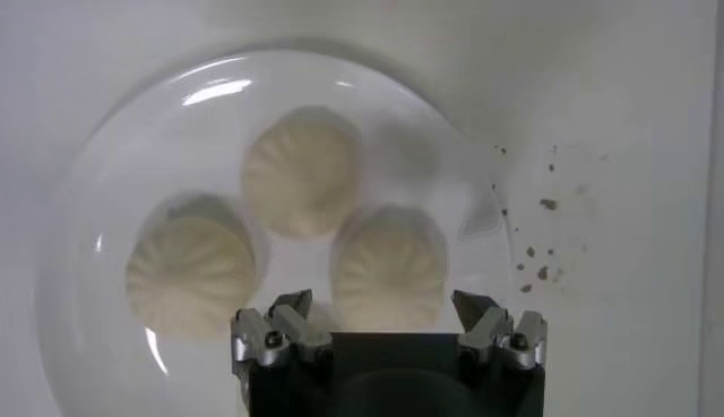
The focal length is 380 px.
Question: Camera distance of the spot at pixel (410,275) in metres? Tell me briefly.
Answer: Looks like 0.272 m.

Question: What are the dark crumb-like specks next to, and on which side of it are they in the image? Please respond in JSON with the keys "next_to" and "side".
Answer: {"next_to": "plate", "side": "right"}

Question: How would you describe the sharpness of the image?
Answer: Soft and slightly blurry.

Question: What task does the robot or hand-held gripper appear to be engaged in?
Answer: The gripper appears to be positioned to pick up or place a pale, round food item.

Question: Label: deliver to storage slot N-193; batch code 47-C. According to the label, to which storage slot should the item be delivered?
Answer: The item should be delivered to storage slot N-193.

